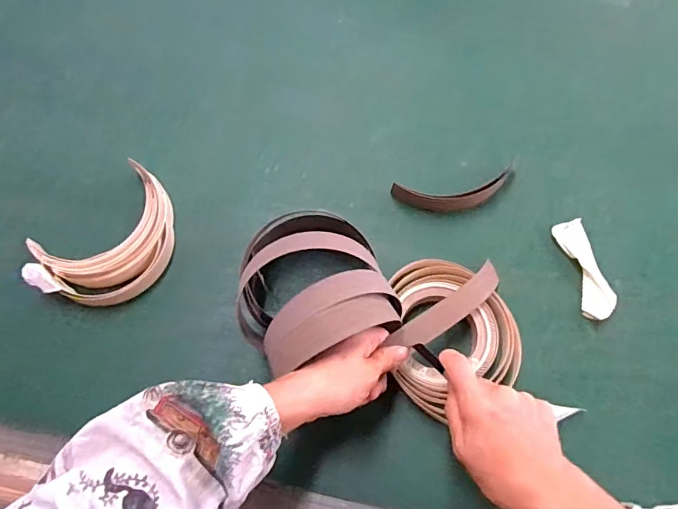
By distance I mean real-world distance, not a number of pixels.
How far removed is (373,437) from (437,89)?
0.46 meters

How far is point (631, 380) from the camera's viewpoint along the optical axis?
454 mm

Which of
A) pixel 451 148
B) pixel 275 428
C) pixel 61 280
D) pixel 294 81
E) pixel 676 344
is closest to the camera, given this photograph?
pixel 275 428

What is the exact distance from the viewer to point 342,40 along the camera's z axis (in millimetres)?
674

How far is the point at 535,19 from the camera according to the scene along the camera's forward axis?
669 millimetres

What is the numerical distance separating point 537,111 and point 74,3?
28.61 inches

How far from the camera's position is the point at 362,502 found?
0.43 metres

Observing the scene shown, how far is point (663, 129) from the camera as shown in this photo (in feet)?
1.86

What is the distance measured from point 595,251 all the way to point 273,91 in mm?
460

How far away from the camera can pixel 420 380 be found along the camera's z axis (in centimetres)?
45.1

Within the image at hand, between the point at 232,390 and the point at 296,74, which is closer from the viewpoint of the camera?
the point at 232,390

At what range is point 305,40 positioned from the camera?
674mm

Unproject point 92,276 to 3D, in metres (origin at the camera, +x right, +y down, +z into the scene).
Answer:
(-0.277, 0.025, 0.526)

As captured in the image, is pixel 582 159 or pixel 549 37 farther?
pixel 549 37

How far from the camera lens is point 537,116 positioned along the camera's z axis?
23.48 inches

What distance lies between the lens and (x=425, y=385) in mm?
450

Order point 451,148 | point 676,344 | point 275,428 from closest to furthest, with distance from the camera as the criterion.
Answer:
point 275,428 < point 676,344 < point 451,148

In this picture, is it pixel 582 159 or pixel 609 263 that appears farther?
pixel 582 159

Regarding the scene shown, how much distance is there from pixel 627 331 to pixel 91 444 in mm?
496

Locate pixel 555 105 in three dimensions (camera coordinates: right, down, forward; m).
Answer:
(0.279, -0.192, 0.601)

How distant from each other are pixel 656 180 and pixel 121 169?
2.122 ft

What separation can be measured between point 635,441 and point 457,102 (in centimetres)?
44.0

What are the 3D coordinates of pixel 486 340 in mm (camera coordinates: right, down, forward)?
(146, 86, 462)
